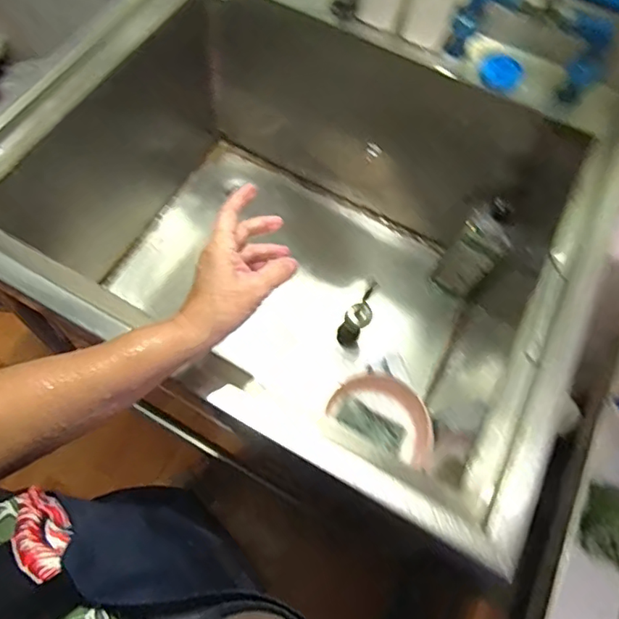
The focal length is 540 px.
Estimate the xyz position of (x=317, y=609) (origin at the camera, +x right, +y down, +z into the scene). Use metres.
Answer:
(0.013, 0.638, 1.192)

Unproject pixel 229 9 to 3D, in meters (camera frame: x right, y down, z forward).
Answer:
(-0.127, -0.473, 0.815)

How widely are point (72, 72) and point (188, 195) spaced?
39.3 cm

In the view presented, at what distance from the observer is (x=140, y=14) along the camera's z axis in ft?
2.310

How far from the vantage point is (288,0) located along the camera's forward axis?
2.608ft

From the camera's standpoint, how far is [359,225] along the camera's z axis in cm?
107.2

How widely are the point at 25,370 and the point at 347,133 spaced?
2.710 ft

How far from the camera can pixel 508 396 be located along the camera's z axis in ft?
1.855

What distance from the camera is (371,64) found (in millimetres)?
911

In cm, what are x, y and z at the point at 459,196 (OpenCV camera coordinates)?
(28.4, -21.8, 103.3)

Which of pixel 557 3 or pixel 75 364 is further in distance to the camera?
pixel 557 3

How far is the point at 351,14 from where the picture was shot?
0.767m

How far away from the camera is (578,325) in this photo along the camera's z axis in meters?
0.566

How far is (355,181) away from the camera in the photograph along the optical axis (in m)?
1.117

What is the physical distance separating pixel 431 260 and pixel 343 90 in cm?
36.2

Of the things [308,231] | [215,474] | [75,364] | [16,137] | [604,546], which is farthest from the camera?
[215,474]

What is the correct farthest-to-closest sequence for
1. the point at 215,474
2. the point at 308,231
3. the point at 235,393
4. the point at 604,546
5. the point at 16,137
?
the point at 215,474 → the point at 308,231 → the point at 604,546 → the point at 16,137 → the point at 235,393

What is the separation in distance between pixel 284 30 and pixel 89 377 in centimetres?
70.1

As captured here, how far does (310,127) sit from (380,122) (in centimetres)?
14.2

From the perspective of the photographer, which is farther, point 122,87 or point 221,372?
point 122,87

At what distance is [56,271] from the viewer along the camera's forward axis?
1.867 ft

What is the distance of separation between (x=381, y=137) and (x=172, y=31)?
451 mm

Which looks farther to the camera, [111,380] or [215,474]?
[215,474]
